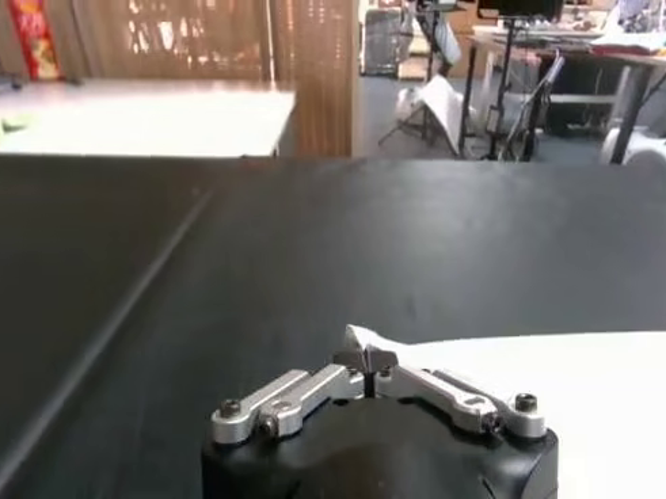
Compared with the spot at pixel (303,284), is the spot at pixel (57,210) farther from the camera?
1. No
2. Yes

2

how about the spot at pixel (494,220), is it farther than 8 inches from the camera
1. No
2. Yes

2

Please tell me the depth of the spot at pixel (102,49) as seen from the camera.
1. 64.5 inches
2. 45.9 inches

2

